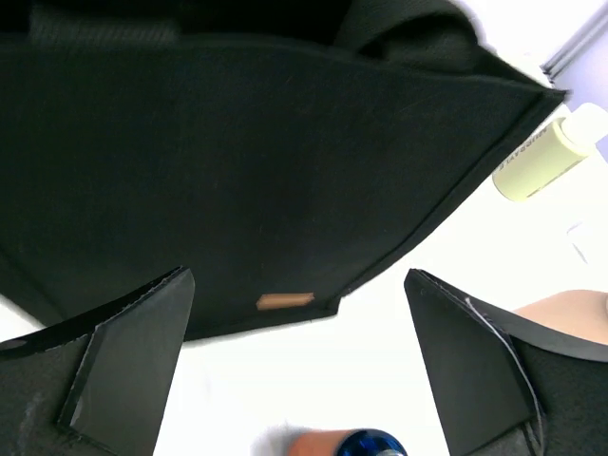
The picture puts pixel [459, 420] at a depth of 10 cm.
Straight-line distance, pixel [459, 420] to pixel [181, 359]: 30 cm.
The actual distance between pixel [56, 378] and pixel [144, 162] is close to 10 cm.
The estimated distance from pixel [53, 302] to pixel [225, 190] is 14 cm.
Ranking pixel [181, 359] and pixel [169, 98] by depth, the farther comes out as pixel [181, 359].
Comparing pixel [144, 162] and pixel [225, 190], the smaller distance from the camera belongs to pixel [144, 162].
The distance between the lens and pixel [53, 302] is 23 cm.
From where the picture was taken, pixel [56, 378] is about 7 cm away.
